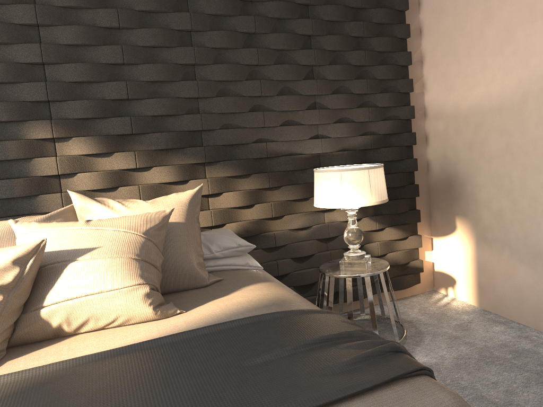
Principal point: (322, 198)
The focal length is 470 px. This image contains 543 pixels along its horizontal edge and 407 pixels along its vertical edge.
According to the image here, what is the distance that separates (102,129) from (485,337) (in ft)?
8.45

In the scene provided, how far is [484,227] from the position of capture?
323 cm

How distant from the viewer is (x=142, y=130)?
271 centimetres

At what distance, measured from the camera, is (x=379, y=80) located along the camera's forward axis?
3.41 m

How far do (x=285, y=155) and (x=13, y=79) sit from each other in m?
1.56

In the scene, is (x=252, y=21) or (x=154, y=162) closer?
(x=154, y=162)

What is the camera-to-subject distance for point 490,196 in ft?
10.3

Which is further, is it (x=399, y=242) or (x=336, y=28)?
(x=399, y=242)

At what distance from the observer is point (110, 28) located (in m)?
2.63

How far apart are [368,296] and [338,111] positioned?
1.31 m

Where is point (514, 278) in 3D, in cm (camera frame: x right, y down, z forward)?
(125, 52, 304)

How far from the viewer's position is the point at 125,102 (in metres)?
2.70

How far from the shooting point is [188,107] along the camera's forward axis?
2.84 metres

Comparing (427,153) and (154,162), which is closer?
(154,162)

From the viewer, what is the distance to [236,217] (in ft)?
9.90

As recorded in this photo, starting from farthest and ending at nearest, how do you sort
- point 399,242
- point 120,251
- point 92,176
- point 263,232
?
point 399,242
point 263,232
point 92,176
point 120,251

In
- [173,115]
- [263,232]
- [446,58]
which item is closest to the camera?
[173,115]

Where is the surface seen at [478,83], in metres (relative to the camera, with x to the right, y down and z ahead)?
(1.04, -0.77, 3.12)

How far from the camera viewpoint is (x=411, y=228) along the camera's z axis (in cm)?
362

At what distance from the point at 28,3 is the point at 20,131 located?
26.5 inches

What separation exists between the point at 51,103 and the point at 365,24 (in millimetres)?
2061

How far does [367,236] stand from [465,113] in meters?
1.12

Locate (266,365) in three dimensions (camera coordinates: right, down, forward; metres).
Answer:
(-0.16, 0.48, 1.33)
